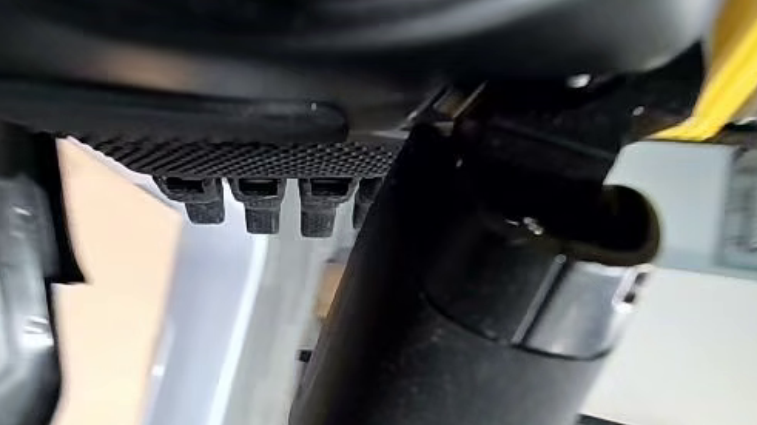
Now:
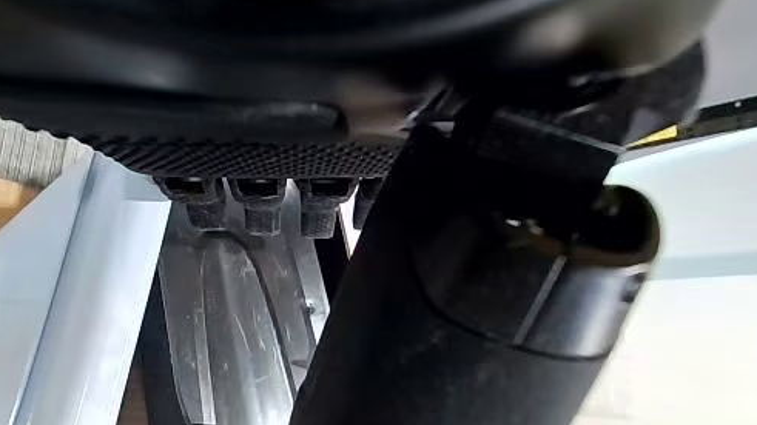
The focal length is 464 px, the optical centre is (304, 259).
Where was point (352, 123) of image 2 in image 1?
on the gripper
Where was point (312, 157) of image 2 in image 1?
on the gripper
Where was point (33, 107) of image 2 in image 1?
on the gripper
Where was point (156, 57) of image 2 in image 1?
on the gripper
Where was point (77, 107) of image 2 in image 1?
on the gripper
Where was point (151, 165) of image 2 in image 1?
on the gripper
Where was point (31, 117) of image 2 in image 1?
on the gripper
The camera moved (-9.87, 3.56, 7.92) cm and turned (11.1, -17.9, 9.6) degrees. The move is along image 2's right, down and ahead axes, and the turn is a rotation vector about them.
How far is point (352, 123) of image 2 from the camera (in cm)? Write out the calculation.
Same point in image 1: it moves with the camera, so can't triangulate
Depth by eye: about 6.4 cm
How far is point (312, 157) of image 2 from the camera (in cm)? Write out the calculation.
Same point in image 1: it moves with the camera, so can't triangulate
Depth by eye: about 8.3 cm
